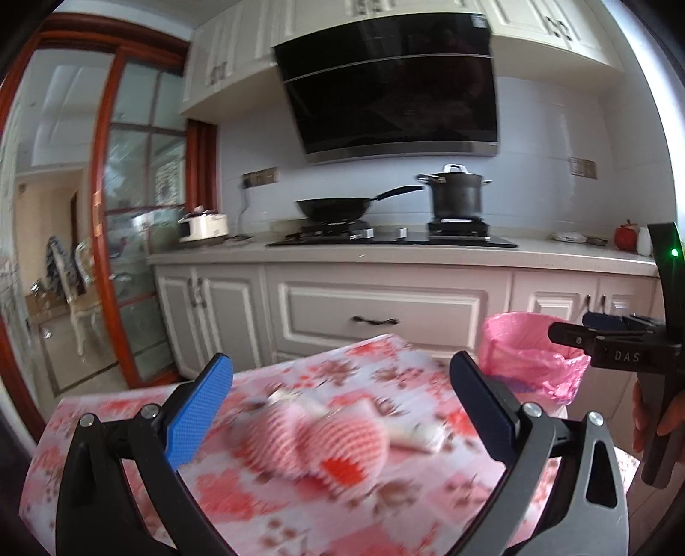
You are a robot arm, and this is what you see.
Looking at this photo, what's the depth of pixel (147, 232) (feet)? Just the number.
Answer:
4.1
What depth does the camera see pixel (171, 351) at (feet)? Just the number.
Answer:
4.6
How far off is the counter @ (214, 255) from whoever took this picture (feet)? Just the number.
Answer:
2.9
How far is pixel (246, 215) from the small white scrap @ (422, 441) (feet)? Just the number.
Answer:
5.1
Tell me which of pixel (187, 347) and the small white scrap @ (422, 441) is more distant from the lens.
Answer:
pixel (187, 347)
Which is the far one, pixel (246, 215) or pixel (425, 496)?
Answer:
pixel (246, 215)
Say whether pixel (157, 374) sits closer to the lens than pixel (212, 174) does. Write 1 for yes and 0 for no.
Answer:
1
